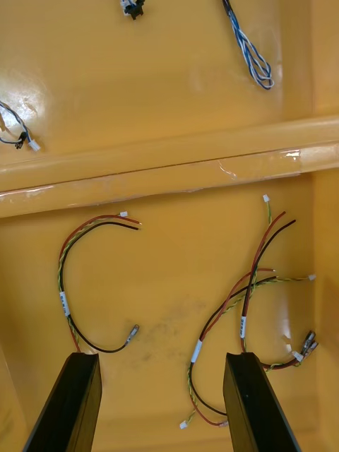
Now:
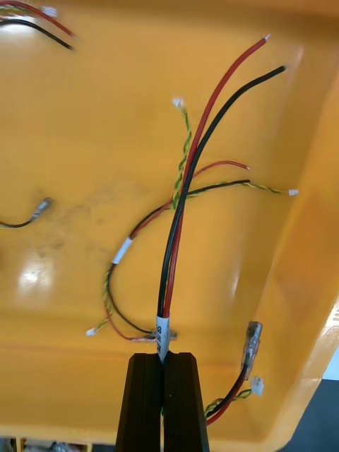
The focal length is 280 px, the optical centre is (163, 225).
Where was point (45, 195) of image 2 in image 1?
[133, 323]
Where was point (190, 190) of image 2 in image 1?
[235, 295]
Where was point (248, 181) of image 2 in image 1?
[275, 278]
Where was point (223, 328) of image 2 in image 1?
[293, 397]
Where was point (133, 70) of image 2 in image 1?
[179, 231]
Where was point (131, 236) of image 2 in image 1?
[201, 339]
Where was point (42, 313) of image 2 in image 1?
[141, 416]
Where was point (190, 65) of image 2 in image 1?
[215, 219]
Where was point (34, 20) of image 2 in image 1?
[113, 220]
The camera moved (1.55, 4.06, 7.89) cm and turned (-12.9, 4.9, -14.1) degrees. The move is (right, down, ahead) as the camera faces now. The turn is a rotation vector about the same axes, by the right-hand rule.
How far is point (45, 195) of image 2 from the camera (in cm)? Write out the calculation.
Same point in image 1: (133, 323)
Lens distortion: small
Without the rotation = (133, 323) rotated by (12.9, -4.9, 14.1) degrees = (96, 245)
Parallax in x = 96 - 45 = 51 px
Pixels from centre = 96 - 163 = -67 px
Depth = (focal length × move right - pixels from centre × move ahead) / parallax = (280 × 1.55 - (-67) × 7.89) / 51 = (434 - (-528.63)) / 51 = 962.63 / 51 = 18.9 cm
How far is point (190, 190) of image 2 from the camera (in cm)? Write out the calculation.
Same point in image 1: (235, 295)
Lens distortion: small
Without the rotation = (235, 295) rotated by (12.9, -4.9, 14.1) degrees = (197, 242)
Parallax in y = 242 - 190 = 52 px
Pixels from centre = 242 - 225 = 17 px
Depth = (focal length × move down - pixels from centre × move ahead) / parallax = (280 × 4.06 - 17 × 7.89) / 52 = (1136.8 - 134.13) / 52 = 1002.67 / 52 = 19.3 cm
